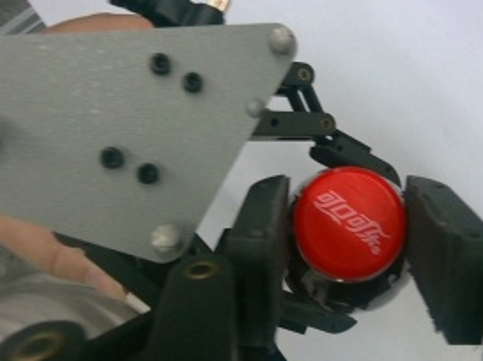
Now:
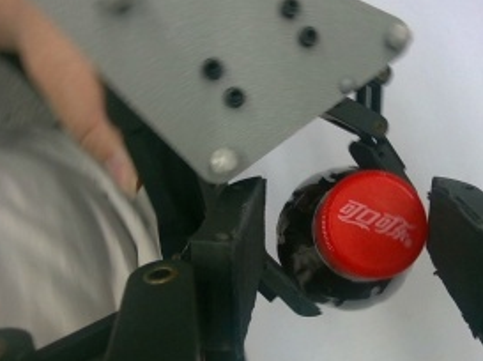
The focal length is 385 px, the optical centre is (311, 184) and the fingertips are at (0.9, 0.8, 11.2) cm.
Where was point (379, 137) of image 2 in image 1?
[332, 132]
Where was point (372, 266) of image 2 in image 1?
[358, 266]
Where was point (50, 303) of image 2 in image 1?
out of view
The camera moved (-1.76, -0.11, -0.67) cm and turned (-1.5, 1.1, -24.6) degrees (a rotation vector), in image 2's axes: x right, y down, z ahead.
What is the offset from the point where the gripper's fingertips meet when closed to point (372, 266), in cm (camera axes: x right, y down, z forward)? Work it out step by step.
Same point in image 1: (358, 266)
Lens distortion: small
With the camera's turn undone = (358, 266) rotated by (1.5, -1.1, 24.6) degrees = (315, 266)
Disparity in x = 315 - 372 = -57 px
Pixels from centre = 315 - 311 = 4 px
Depth = (focal length × move right - pixels from centre × move ahead) / disparity = (385 × (-1.76) - 4 × (-0.67)) / (-57) = (-677.6 - (-2.68)) / (-57) = -674.92 / (-57) = 11.8 cm
Right of the camera = (x - centre x) × depth / focal length = (372 - 311) × 11.8 / 385 = 1.9 cm
Down from the camera = (y - centre y) × depth / focal length = (266 - 184) × 11.8 / 385 = 2.5 cm
From the fingertips = (right, down, depth) - fingertips = (1.9, 2.5, 11.8) - (0.9, 0.8, 11.2) = (1.0, 1.7, 0.6) cm
Would the fingertips close on that exact spot? maybe
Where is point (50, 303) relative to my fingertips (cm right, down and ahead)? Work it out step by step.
Same point in image 1: out of view, so can't triangulate
Depth ≈ 25.9 cm
Right of the camera ≈ -17.7 cm
Down from the camera ≈ 8.1 cm
From the fingertips = (right, down, depth) - fingertips = (-17.7, 8.1, 25.9) - (0.9, 0.8, 11.2) = (-18.6, 7.3, 14.7) cm
Would the fingertips close on that exact spot? no
